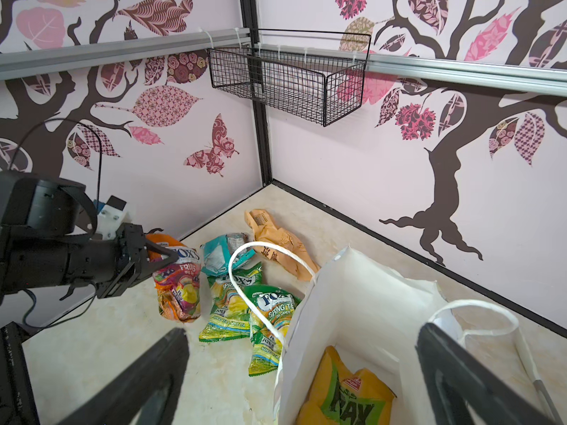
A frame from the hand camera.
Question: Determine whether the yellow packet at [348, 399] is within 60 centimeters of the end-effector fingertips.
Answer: Yep

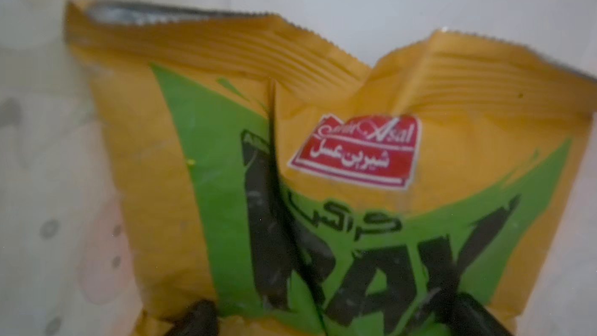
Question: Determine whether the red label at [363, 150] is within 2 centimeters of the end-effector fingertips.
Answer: Nope

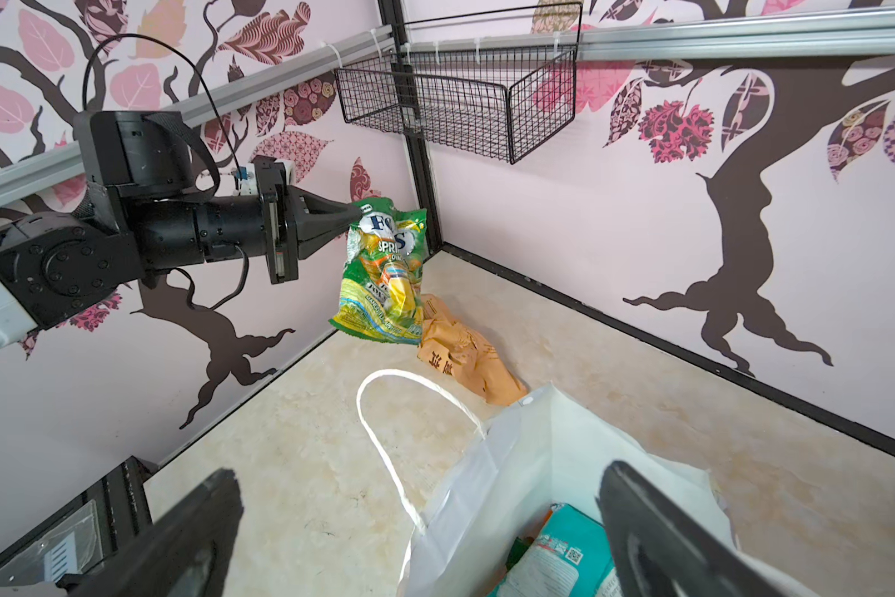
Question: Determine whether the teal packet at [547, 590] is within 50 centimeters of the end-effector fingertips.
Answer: Yep

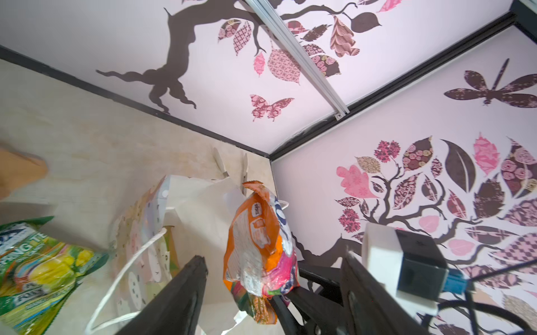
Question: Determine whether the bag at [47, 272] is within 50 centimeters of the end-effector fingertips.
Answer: Yep

